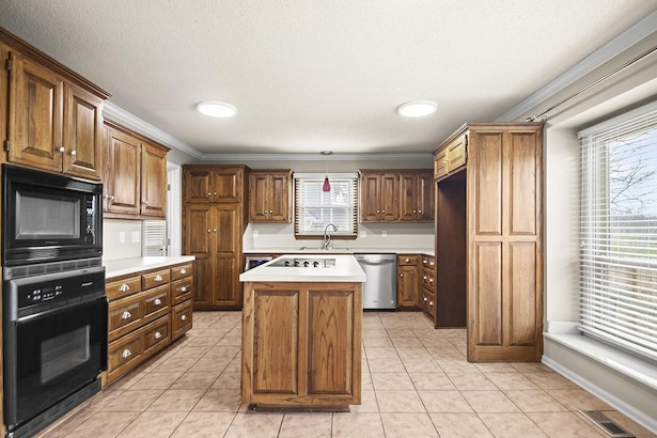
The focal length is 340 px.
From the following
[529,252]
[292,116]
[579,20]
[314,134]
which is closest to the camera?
[579,20]

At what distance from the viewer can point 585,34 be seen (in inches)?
87.4

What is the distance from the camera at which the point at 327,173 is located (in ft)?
19.5

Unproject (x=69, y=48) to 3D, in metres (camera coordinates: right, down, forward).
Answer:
(-1.83, -1.21, 2.45)

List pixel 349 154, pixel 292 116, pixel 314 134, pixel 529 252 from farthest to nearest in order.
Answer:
pixel 349 154
pixel 314 134
pixel 292 116
pixel 529 252

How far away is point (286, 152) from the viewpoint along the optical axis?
5.81 meters

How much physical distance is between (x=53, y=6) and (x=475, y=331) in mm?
3942

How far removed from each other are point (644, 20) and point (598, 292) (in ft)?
6.62

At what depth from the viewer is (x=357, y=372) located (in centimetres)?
227

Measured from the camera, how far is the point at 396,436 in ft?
6.64

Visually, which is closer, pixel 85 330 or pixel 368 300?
pixel 85 330

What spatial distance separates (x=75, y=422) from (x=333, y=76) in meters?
3.08

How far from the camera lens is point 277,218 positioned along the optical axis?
568 cm

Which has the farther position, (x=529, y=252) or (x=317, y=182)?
(x=317, y=182)

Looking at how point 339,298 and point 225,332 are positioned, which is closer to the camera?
point 339,298

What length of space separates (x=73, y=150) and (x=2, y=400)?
1462mm

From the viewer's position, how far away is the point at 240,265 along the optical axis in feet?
17.2

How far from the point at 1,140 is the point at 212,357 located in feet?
7.85

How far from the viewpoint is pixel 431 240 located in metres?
5.93

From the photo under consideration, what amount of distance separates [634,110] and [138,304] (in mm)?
4189

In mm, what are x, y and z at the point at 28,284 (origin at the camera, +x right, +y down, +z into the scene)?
(-1648, 361, 1890)

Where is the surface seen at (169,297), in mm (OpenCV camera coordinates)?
(-1606, 794, 3460)

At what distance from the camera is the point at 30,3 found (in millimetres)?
1973
